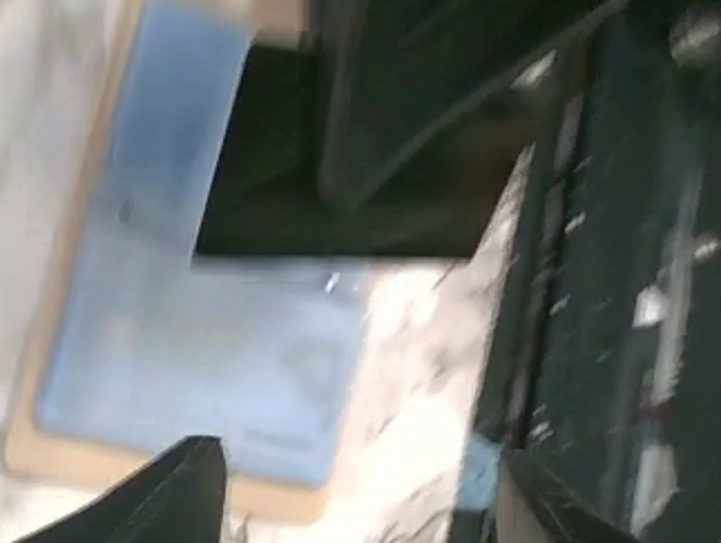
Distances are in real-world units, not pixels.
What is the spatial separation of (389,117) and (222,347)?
11.5cm

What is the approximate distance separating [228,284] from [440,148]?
0.10 m

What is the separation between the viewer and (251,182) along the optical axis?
20.3cm

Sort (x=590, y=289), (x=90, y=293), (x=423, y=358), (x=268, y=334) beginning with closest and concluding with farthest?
1. (x=90, y=293)
2. (x=268, y=334)
3. (x=423, y=358)
4. (x=590, y=289)

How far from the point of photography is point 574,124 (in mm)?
378

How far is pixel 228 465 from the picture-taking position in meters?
0.13

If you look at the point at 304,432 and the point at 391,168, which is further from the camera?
the point at 304,432

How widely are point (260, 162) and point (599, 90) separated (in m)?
0.23

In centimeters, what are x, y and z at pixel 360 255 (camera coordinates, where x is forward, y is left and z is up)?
(23.0, 0.0, 0.4)

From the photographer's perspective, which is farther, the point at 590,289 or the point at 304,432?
the point at 590,289

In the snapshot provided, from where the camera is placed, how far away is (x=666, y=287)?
39.0cm

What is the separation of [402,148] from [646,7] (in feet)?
0.82

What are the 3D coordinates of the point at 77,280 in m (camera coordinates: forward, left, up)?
(0.265, 0.085, -0.003)

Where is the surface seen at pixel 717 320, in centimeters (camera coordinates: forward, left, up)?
(40.3, -16.7, -2.3)

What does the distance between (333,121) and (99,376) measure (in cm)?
12.1

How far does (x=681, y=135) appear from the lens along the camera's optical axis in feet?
1.33

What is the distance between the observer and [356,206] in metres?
0.22

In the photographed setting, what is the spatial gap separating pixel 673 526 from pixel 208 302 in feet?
0.76

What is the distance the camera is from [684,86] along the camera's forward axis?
410 millimetres

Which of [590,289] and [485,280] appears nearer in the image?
[485,280]

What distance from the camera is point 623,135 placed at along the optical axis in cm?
38.9

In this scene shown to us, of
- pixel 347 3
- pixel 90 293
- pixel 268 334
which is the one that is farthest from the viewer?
pixel 268 334

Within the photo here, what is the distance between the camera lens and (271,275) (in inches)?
11.49
